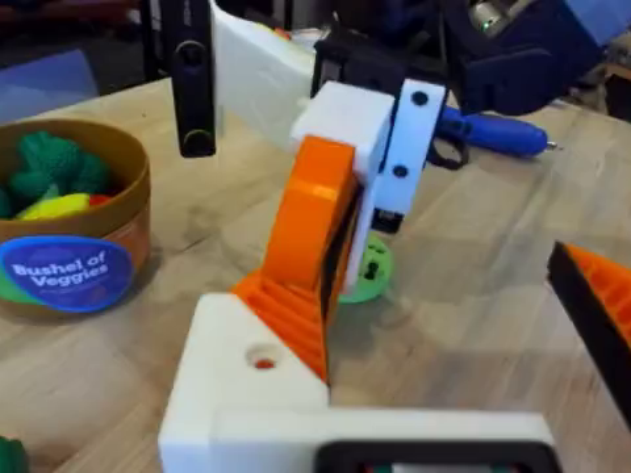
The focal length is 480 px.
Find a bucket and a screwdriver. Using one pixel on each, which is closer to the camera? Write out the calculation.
Bucket: pixel (55, 264), depth ≈ 30.4 cm
Screwdriver: pixel (510, 137), depth ≈ 64.4 cm
Comparison: 30.4 < 64.4
Closer: bucket
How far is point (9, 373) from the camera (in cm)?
30.9
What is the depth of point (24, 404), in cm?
29.4
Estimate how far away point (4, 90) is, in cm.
135.6
